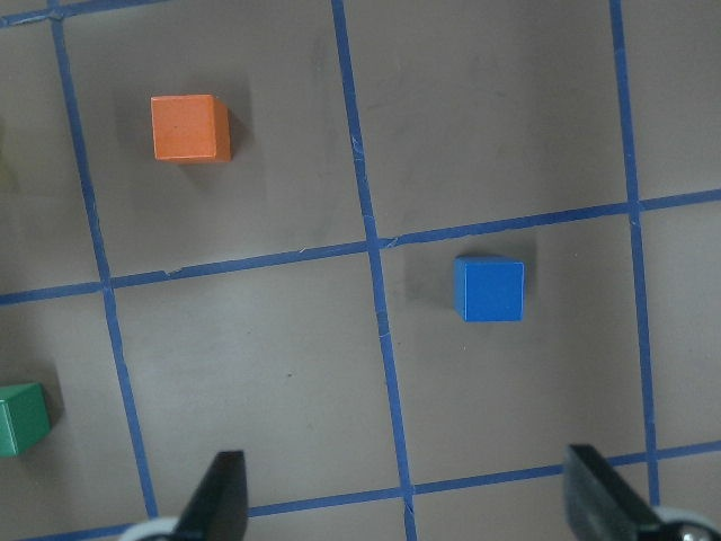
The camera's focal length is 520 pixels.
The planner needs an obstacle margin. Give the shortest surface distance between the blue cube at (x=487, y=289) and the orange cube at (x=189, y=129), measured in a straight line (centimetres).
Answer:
20.8
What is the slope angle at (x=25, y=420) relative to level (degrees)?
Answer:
89
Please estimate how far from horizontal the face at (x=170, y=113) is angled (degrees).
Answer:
2
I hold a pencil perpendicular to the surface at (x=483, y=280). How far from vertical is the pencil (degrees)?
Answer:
2
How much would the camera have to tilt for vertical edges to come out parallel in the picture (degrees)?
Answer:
83
